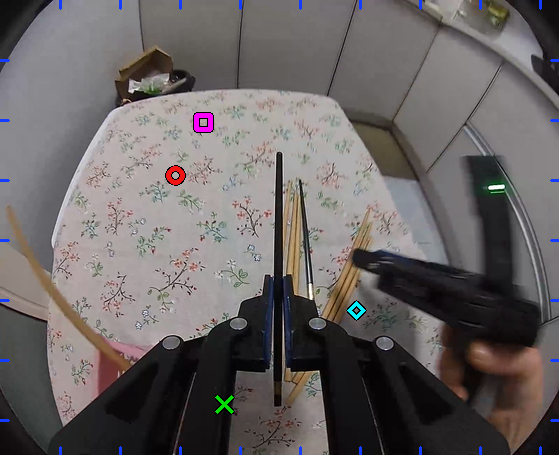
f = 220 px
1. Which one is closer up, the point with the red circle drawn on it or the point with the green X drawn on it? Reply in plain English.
The nearer one is the point with the green X drawn on it.
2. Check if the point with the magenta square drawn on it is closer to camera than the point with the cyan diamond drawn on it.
no
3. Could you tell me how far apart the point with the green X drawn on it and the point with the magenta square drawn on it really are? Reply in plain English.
About 42.8 cm apart.
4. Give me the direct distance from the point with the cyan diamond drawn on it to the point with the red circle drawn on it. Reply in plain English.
Just about 32.2 cm.
